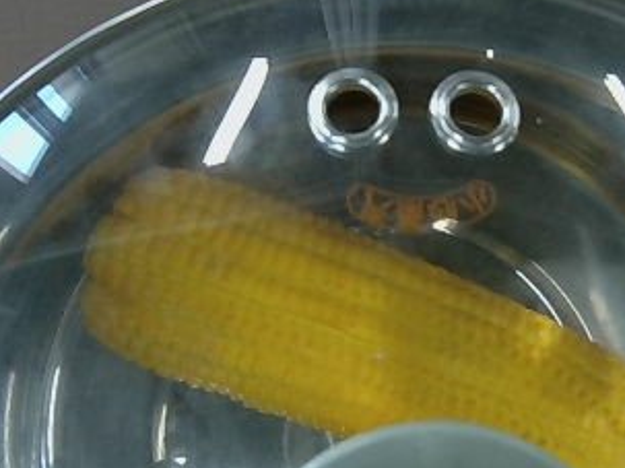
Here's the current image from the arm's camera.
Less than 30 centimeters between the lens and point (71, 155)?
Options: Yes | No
Yes
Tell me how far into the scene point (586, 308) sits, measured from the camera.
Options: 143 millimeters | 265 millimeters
265 millimeters
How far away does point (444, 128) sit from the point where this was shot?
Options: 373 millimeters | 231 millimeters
231 millimeters
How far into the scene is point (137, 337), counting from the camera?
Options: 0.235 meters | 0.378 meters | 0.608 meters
0.235 meters
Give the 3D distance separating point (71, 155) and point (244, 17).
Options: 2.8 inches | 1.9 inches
1.9 inches
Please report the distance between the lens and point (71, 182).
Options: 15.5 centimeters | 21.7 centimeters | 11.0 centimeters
21.7 centimeters
